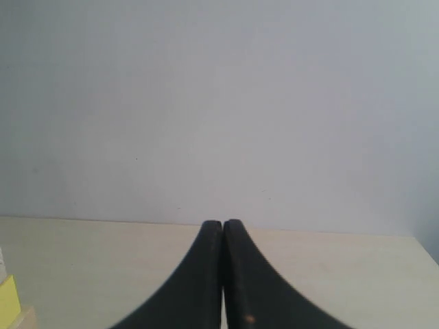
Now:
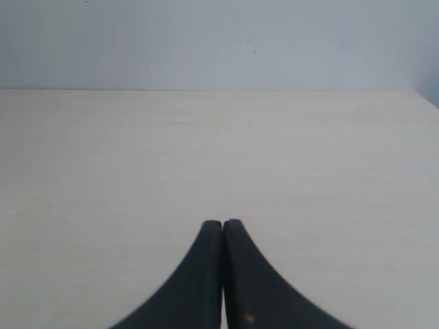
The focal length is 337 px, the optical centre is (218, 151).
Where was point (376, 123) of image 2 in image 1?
[376, 275]
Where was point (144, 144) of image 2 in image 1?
hidden
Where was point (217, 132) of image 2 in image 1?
hidden
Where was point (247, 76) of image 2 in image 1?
[263, 216]
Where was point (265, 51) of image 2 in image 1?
[279, 198]
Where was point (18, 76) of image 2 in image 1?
[74, 209]
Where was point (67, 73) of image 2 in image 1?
[114, 208]
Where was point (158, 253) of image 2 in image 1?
out of view
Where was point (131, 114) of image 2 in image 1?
[163, 253]
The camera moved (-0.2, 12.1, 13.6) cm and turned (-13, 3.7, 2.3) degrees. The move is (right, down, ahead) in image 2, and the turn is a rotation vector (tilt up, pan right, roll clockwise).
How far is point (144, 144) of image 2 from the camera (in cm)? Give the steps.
Match in image 1: hidden, so can't triangulate
Depth by eye ≈ 51.3 cm
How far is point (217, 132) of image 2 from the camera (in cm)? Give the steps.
Match in image 1: hidden, so can't triangulate
Depth by eye ≈ 55.0 cm
